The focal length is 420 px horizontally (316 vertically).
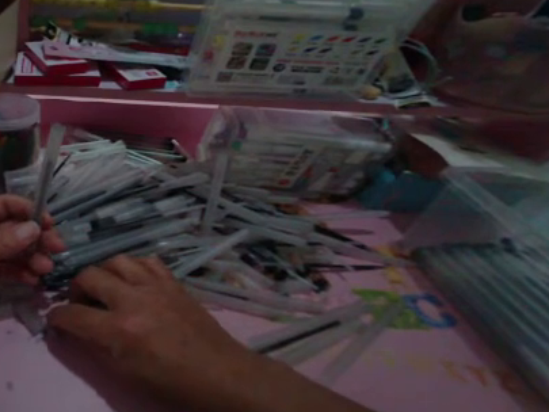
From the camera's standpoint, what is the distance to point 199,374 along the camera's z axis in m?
0.28

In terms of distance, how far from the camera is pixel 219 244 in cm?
39.5

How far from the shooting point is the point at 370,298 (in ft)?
1.49

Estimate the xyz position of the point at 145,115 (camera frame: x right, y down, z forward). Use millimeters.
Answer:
(-150, -147, 522)

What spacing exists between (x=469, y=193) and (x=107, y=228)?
282mm

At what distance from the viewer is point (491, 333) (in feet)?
1.51

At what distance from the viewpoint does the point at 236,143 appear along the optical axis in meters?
0.43

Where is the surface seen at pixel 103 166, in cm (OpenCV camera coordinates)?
(-15.2, -4.2, 38.5)

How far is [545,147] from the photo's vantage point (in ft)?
1.86

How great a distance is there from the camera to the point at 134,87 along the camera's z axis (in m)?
0.34

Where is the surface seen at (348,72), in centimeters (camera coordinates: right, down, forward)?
(6.4, -15.0, 39.5)

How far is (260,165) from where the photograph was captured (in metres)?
0.47

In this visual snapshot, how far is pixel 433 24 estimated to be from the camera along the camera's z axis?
0.46 metres
